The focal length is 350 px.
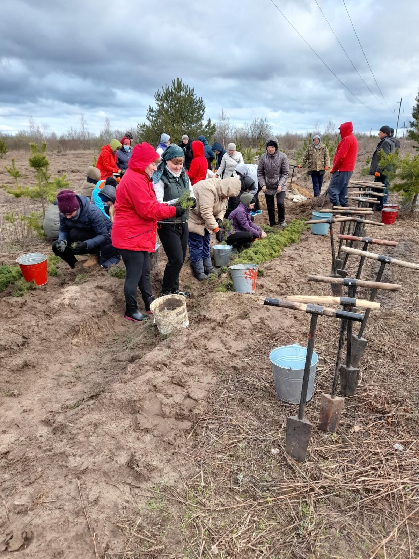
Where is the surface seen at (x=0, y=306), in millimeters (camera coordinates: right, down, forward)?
(-2973, 380, 4914)

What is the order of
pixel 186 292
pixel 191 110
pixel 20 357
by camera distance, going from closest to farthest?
pixel 20 357 < pixel 186 292 < pixel 191 110

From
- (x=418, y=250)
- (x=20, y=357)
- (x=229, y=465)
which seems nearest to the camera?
(x=229, y=465)

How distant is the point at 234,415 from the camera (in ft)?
8.81

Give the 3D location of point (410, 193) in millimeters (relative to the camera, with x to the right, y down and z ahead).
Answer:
(4789, -2048, 8219)

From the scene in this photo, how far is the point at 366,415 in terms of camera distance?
8.64ft

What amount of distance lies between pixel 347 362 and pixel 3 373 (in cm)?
344

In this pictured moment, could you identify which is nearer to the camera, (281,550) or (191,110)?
(281,550)

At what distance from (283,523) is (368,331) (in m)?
2.35

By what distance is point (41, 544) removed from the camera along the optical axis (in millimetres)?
1843

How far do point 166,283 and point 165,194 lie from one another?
1193 mm

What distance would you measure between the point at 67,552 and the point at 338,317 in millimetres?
1917

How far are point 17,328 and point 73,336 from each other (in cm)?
65

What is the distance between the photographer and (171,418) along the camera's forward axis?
8.75 ft

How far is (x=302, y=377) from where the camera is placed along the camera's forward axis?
2.65 meters

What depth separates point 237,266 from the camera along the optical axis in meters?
4.63

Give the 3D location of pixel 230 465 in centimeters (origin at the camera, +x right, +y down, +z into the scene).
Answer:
(14, 123, 228)

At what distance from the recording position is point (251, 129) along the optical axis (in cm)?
2897

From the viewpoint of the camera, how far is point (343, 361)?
3.10m

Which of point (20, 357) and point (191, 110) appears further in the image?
point (191, 110)

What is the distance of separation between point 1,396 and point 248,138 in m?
29.0

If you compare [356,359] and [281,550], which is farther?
[356,359]

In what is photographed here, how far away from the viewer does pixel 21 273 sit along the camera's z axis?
5.50 meters
